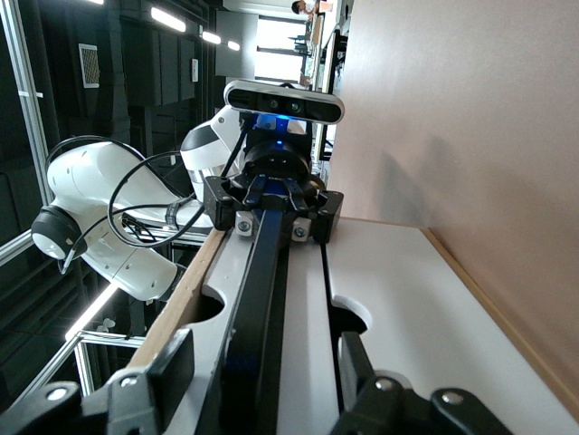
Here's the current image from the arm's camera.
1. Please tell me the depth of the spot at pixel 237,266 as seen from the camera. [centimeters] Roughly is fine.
Around 24 centimeters.
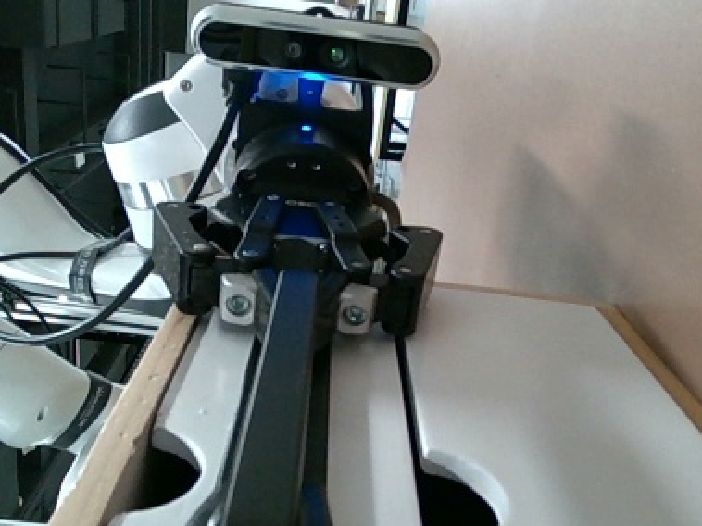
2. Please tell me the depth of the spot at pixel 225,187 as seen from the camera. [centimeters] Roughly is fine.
Around 38 centimeters.
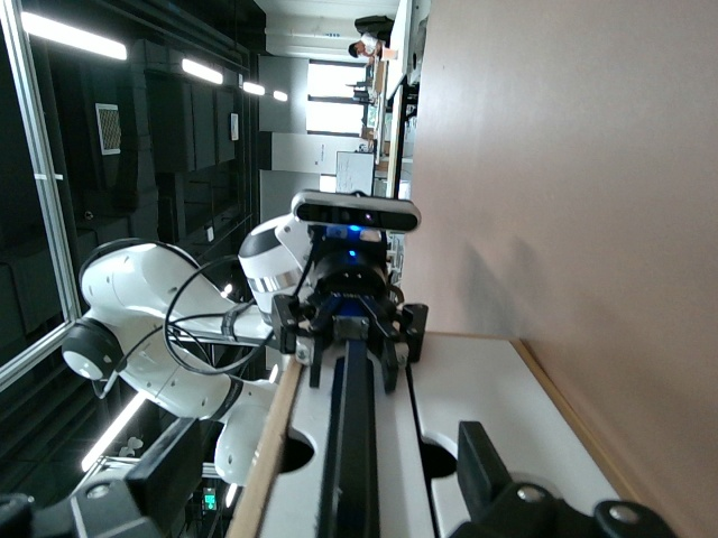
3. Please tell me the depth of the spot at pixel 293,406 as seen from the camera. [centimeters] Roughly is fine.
Around 29 centimeters.
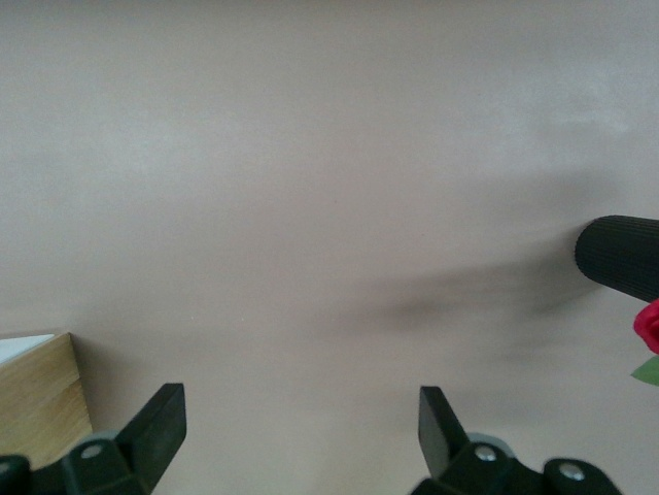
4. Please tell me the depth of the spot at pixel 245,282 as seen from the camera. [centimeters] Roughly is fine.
Around 58 centimeters.
